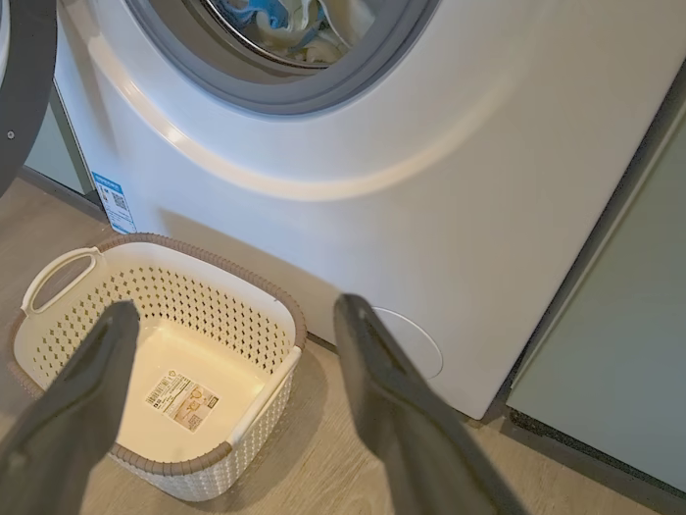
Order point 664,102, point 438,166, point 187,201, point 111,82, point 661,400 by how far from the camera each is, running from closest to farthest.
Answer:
point 664,102 → point 438,166 → point 661,400 → point 111,82 → point 187,201

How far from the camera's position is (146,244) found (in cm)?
55.8

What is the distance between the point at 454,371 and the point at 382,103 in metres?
0.283

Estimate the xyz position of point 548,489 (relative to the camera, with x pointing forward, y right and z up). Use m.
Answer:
(0.544, 0.206, -0.239)

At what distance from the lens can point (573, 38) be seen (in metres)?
0.281

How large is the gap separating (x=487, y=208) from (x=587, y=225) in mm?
62

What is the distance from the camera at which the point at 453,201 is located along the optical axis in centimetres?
38.5

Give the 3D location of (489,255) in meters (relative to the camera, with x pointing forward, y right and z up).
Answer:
(0.403, 0.109, 0.002)

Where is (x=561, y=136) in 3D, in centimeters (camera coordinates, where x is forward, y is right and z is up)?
(31.8, 12.8, 7.3)

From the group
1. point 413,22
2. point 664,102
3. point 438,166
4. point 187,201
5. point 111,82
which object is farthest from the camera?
point 187,201

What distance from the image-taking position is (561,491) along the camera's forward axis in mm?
545

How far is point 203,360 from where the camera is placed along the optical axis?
60.0 centimetres

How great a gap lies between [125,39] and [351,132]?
0.266m

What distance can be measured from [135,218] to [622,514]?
67.3 centimetres

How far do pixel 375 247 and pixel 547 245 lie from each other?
141 mm

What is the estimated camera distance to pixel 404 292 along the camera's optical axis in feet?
1.575

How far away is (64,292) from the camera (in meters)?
0.503

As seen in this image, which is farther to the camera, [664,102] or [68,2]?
[68,2]

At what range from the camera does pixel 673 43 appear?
0.264 meters

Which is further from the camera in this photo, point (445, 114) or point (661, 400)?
point (661, 400)

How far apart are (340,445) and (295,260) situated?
0.696 ft

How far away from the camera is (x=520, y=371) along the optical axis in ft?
1.560

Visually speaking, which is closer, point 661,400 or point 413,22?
point 413,22
